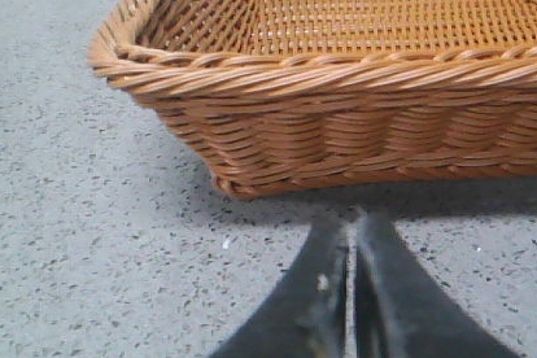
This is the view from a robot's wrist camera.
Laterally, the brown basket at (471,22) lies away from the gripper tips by 2.9 inches right.
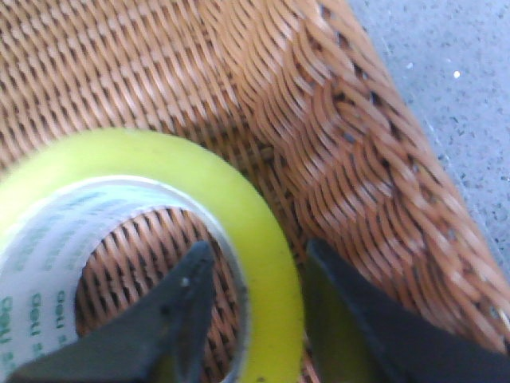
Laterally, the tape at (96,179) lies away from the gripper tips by 1.9 inches left.
